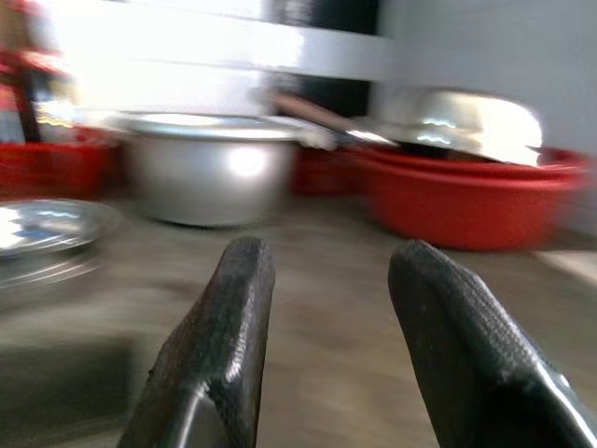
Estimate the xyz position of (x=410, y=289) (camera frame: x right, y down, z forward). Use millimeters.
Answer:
(26, 16, 87)

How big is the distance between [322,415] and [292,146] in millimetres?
353

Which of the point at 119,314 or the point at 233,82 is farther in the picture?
the point at 233,82

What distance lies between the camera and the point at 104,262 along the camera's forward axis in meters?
0.37

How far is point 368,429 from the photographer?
0.657 feet

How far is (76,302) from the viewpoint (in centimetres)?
30.5

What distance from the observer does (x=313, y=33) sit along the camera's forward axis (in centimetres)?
84.0

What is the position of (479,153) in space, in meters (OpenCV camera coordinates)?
(0.201, -0.073, 0.419)

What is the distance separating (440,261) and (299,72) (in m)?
0.84

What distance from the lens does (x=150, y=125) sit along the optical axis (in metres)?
0.42

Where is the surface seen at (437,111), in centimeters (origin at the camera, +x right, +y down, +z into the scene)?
(16.9, -13.2, 46.0)

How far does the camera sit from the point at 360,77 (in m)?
0.90

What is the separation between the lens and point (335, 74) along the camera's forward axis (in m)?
0.88

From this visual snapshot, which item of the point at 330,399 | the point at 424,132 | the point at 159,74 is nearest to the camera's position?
the point at 330,399

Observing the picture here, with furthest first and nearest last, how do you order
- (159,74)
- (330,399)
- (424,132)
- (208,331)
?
(159,74) > (424,132) > (330,399) > (208,331)

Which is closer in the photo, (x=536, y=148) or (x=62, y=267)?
(x=62, y=267)

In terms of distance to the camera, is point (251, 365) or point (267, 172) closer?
point (251, 365)

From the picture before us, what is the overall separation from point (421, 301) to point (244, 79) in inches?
32.27

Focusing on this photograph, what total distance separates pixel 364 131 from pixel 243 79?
47.9 cm

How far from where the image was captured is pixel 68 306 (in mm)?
300

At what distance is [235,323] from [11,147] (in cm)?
57.8

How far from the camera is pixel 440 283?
7.4 centimetres

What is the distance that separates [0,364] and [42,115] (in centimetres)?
40.4
